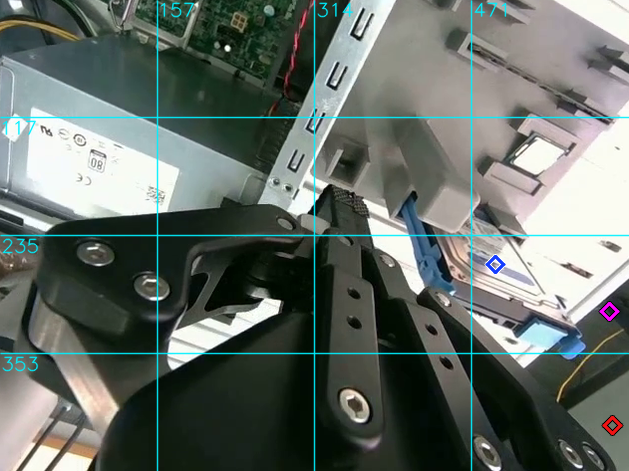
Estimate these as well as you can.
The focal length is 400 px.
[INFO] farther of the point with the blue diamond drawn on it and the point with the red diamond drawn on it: The point with the red diamond drawn on it
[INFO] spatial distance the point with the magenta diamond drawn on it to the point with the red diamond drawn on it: 56.3 cm
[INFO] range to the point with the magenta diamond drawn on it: 145.6 cm
